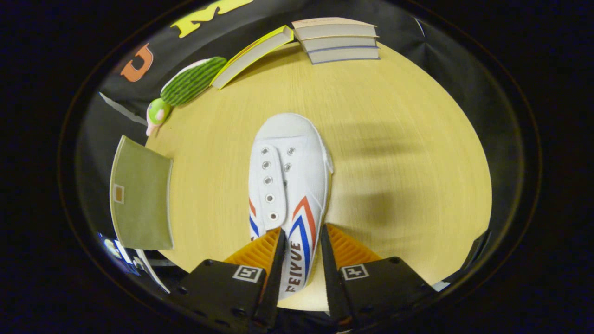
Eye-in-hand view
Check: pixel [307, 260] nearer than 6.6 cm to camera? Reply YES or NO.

NO

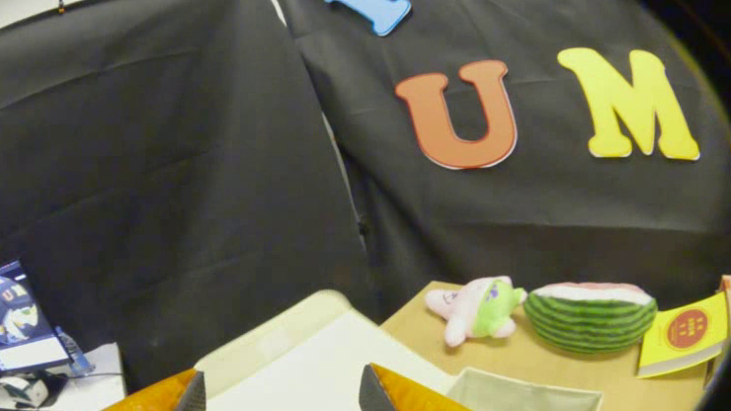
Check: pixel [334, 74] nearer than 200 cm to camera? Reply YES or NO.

YES

